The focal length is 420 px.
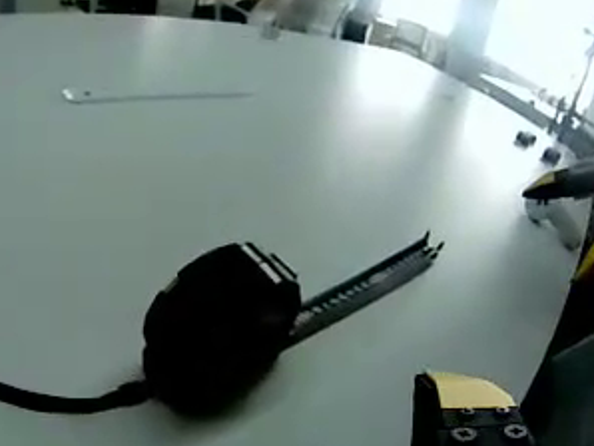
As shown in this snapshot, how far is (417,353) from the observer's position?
318mm

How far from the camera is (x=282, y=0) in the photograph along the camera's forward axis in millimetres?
2900

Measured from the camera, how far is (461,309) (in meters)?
0.383

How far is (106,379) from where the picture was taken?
0.696 ft

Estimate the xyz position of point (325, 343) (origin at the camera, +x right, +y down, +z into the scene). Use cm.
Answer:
(2.4, 8.6, 29.8)

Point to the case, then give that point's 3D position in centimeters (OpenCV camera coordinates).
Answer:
(222, 321), at (-3.4, 4.7, 19.3)

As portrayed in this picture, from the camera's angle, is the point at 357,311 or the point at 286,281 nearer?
the point at 286,281

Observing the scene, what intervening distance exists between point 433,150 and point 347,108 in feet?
0.610

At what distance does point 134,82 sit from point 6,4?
0.672m

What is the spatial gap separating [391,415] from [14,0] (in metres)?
1.233

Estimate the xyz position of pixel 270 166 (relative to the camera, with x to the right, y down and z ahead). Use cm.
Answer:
(-3.1, -6.6, 49.1)

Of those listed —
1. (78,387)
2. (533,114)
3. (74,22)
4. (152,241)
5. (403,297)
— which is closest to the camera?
(78,387)

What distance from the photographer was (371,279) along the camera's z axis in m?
0.357

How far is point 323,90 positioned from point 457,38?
15.049ft

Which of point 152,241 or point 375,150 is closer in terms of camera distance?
point 152,241

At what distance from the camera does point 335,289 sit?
0.334m

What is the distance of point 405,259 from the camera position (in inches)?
15.59

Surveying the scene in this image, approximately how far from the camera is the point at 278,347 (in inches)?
9.58
